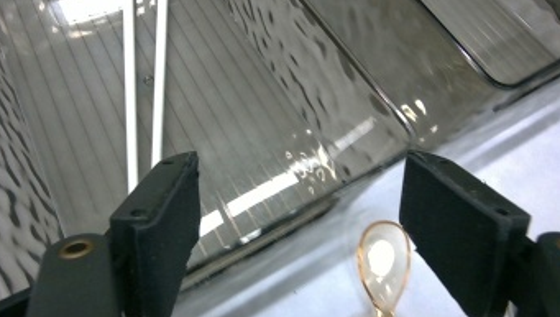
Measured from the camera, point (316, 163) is 0.214m away.
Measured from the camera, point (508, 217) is 0.066m away.
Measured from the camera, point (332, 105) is 0.227m away.
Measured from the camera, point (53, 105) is 0.212m away.
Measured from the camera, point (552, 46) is 0.268m away.
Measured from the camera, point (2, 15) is 0.236m away.
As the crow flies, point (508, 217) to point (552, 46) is 0.277m.
